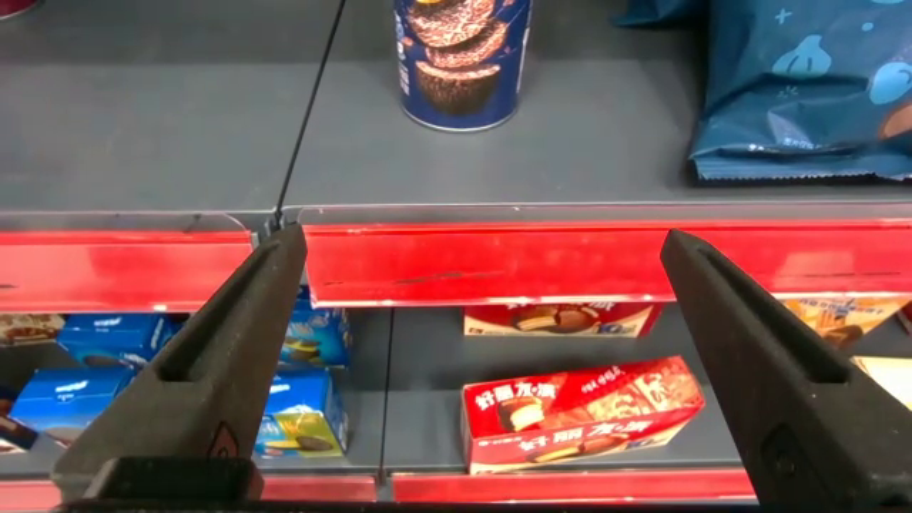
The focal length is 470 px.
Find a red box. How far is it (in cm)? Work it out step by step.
Pixel: (539, 419)
Endpoints: (464, 431), (702, 398)
Apparent size = sqrt((702 - 464)^2 + (431 - 398)^2) = 240 px
Physical size ≈ 24.4 cm
Distance = focal length * physical size / apparent size = 470 * 24.4 / 240 = 47.8 cm
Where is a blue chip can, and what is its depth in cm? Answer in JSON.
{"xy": [460, 36], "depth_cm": 21.0}
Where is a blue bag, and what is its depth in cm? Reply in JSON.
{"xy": [808, 99], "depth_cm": 18.7}
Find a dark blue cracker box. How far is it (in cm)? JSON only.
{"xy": [305, 419], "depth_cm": 46.8}
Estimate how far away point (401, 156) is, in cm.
22.9
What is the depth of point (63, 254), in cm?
21.2
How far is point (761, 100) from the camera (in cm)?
20.1
